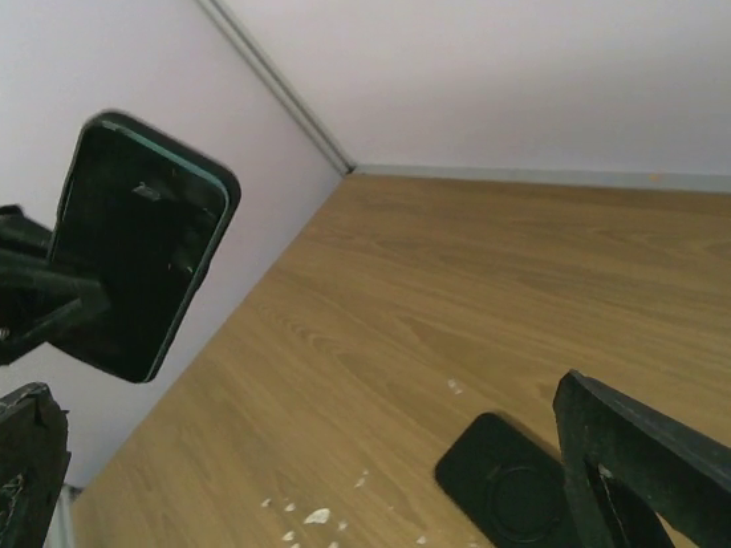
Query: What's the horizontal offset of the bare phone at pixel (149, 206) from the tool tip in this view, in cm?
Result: left 7.3 cm
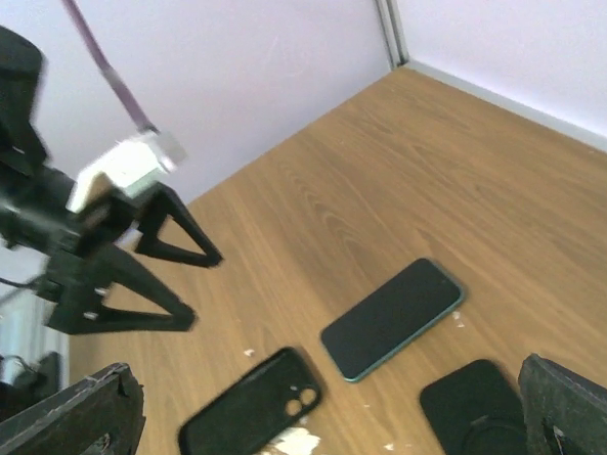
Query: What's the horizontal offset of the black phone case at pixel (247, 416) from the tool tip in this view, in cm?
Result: left 8.3 cm
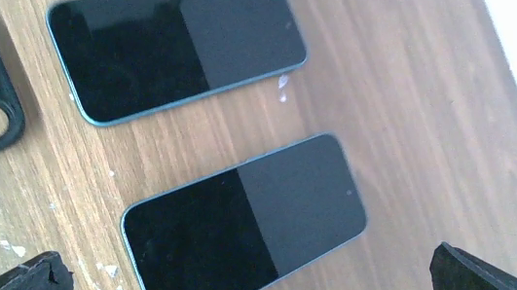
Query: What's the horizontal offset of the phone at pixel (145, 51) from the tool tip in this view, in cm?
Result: left 5.8 cm
